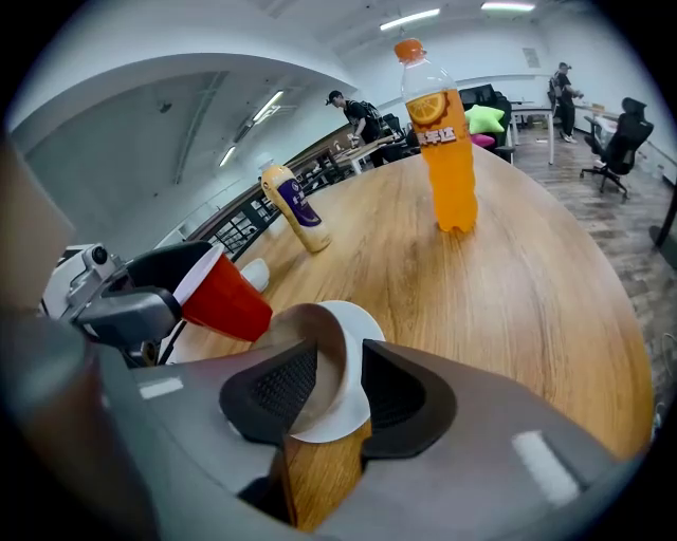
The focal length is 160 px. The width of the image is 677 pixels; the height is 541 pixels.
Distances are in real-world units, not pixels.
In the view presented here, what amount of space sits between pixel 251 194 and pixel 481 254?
3.543 feet

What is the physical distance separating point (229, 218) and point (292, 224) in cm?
69.2

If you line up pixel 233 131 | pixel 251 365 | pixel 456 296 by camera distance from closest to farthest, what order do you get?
pixel 251 365 → pixel 456 296 → pixel 233 131

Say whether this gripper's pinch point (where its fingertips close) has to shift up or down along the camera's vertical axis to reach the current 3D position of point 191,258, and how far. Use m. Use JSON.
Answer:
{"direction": "up", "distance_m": 0.060}

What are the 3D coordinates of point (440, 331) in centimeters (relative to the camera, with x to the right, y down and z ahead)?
(9.7, 6.3, 13.0)

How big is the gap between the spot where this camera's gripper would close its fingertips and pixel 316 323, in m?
0.05

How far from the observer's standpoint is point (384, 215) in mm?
333

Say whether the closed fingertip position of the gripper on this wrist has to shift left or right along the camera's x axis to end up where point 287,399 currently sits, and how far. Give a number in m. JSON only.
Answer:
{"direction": "left", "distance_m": 0.020}

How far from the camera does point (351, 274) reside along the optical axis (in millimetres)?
249

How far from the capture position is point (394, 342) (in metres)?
0.14

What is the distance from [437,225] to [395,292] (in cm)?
14.0

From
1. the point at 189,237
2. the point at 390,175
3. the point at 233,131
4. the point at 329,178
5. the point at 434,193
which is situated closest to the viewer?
the point at 434,193

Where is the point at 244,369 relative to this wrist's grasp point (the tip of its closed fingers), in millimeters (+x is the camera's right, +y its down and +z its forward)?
(-35, -6, -48)

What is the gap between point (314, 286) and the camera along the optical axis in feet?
0.89

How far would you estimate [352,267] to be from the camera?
25.8cm

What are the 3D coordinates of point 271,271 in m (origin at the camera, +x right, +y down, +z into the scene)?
(-0.175, 0.016, 0.405)

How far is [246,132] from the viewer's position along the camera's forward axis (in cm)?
381.4

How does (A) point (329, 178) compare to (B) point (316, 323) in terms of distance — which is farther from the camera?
(A) point (329, 178)

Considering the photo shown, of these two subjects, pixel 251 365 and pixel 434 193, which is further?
pixel 434 193

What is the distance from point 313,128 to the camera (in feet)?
14.23

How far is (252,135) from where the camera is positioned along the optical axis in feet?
14.23

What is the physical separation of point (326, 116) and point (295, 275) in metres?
6.01

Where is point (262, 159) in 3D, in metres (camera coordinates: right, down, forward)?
(-0.136, -0.194, 0.245)

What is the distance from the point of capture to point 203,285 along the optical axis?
8.8 cm

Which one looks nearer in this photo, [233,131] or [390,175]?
[390,175]

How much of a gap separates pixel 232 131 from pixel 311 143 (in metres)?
2.75

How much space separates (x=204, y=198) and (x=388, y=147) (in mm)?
6208
